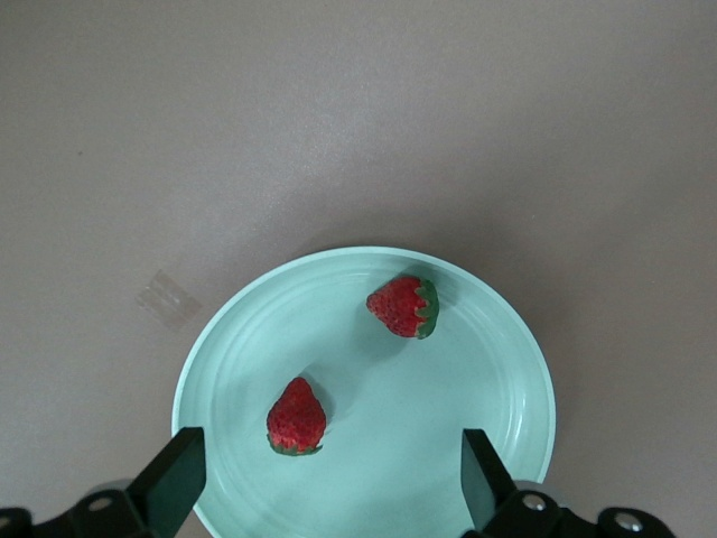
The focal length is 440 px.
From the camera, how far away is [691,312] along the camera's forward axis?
24.5 centimetres

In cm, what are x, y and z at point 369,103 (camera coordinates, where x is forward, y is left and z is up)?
(22.0, -0.4, 8.6)

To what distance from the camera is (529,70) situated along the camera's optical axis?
0.221 metres

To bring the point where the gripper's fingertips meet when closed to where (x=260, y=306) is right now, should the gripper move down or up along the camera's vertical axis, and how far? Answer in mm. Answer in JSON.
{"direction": "up", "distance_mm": 45}

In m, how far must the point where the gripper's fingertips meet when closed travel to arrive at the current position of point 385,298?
0.074

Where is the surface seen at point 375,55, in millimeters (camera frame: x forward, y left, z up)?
(217, -7, 109)

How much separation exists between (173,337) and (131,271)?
4.1cm

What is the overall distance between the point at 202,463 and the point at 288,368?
0.293 feet

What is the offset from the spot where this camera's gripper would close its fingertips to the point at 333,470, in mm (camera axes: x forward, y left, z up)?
(81, 6, -49)

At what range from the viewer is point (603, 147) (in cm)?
22.9

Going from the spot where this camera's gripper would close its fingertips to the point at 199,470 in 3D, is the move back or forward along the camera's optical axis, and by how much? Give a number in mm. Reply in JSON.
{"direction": "back", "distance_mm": 19}

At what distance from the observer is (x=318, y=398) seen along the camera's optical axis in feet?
0.783

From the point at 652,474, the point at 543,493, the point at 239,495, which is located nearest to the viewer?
the point at 543,493

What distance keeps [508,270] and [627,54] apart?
0.126 metres

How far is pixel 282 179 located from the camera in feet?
0.735

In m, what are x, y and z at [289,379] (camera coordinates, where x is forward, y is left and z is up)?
(0.236, 0.039, -0.057)

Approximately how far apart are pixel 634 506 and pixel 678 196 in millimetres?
186

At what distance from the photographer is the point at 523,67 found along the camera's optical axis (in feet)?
0.723

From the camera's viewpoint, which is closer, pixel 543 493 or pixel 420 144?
pixel 543 493

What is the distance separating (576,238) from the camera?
0.773ft

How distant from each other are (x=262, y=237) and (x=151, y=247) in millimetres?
58

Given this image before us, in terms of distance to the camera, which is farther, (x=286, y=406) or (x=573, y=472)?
(x=573, y=472)

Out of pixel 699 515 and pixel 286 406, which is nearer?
pixel 286 406

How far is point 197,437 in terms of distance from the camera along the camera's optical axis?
0.473 ft

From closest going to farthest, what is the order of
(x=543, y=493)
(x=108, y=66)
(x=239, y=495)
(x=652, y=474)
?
(x=543, y=493)
(x=108, y=66)
(x=239, y=495)
(x=652, y=474)

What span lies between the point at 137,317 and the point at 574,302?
239 millimetres

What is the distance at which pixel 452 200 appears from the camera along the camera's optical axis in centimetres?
23.0
